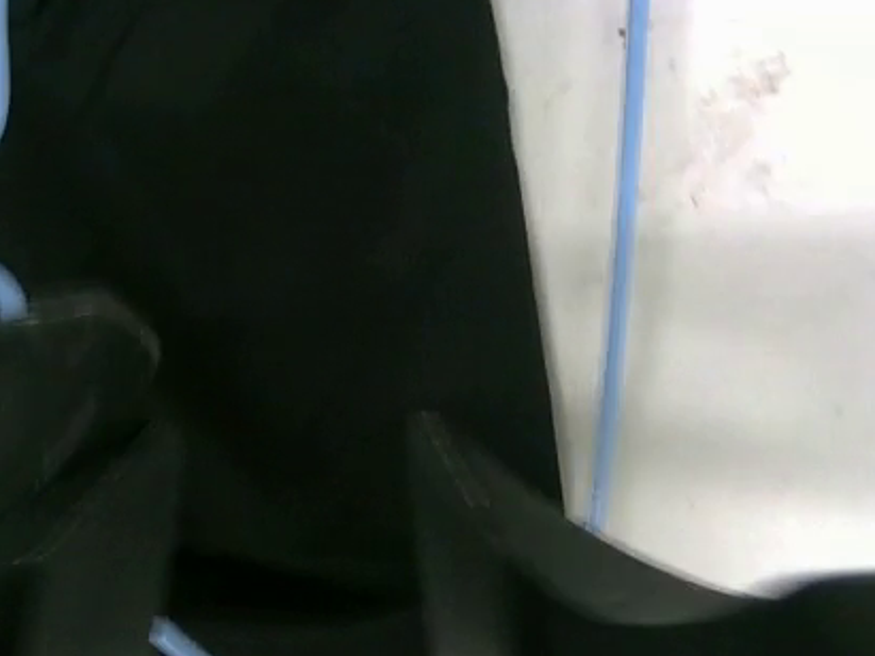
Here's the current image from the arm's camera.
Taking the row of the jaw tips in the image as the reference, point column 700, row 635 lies below it.
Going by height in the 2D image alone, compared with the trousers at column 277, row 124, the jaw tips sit lower.
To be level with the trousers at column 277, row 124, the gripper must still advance 9cm.
